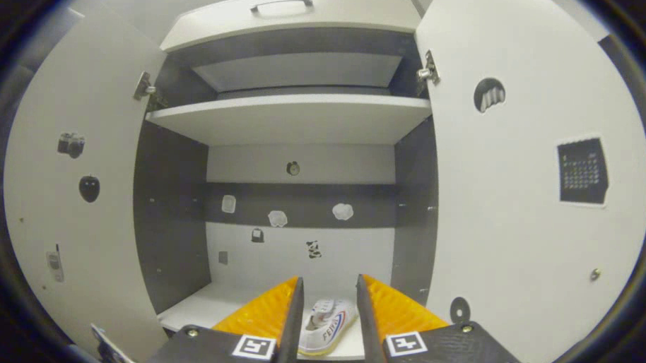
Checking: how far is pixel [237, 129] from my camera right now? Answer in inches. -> The camera is 18.3 inches from pixel [237, 129].
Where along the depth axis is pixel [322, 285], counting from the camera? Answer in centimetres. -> About 56.2 centimetres.
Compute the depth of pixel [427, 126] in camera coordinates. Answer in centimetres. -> Somewhere near 35.8 centimetres.
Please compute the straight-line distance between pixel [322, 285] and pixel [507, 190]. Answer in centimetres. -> It's about 54.4 centimetres.
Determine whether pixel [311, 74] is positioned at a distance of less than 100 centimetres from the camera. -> yes
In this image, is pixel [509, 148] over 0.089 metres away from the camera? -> yes
